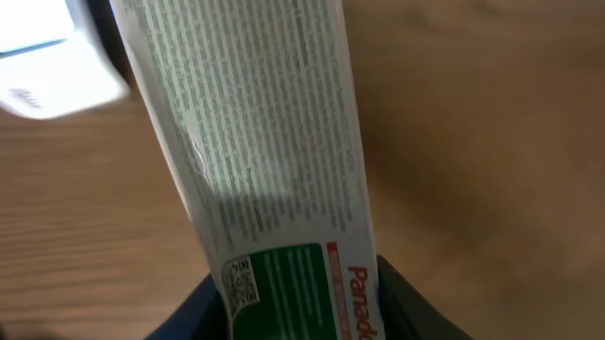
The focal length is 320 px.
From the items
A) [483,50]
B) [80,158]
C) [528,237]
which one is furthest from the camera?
[483,50]

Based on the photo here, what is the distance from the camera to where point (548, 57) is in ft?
1.086

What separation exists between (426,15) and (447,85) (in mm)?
79

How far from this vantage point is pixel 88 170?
10.73 inches

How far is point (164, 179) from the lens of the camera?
0.276 meters

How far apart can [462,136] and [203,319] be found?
305 mm

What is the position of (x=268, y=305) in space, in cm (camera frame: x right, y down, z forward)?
(-0.8, 3.4, 7.8)

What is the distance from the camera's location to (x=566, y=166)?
310 millimetres

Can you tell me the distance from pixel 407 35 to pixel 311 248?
0.308 meters

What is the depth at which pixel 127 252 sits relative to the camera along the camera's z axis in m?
0.263

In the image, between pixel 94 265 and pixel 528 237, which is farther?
pixel 528 237

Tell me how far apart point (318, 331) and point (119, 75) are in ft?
0.964

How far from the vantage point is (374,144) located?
0.979 ft

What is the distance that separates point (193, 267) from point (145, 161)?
0.335 feet

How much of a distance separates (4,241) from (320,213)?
0.315m

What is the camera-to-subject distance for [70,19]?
227 millimetres

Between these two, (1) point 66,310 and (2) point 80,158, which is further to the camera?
(2) point 80,158

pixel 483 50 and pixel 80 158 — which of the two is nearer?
pixel 80 158

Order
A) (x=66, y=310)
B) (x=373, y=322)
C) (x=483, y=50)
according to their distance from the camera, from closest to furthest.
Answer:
(x=373, y=322)
(x=66, y=310)
(x=483, y=50)

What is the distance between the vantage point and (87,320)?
0.826 ft

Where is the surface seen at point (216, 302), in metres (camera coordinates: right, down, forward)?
(-0.020, 0.031, 0.073)

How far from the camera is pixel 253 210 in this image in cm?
7.4

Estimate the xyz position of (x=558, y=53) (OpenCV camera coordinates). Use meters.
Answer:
(0.267, -0.122, 0.333)
